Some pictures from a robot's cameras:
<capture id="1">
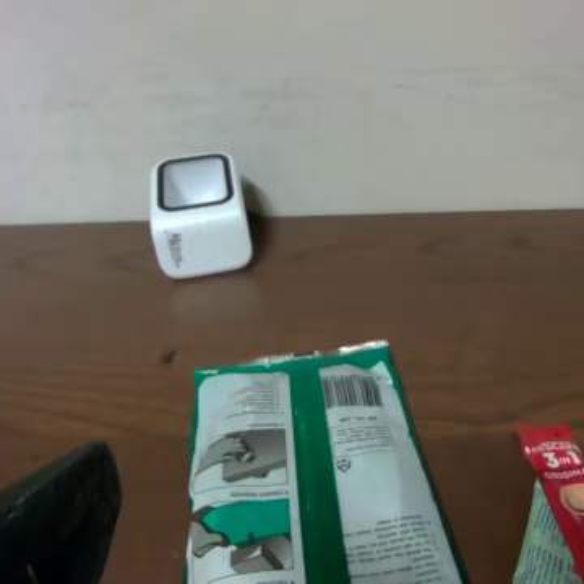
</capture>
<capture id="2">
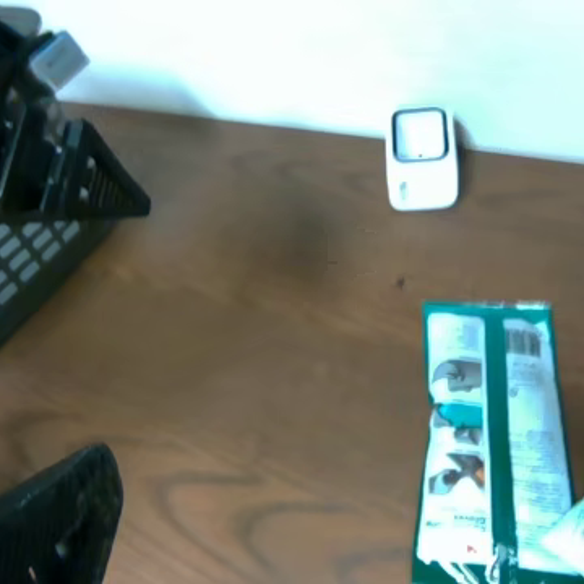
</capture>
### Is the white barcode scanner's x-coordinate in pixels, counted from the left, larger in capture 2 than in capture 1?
Yes

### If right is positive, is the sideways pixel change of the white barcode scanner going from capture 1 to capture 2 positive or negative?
Positive

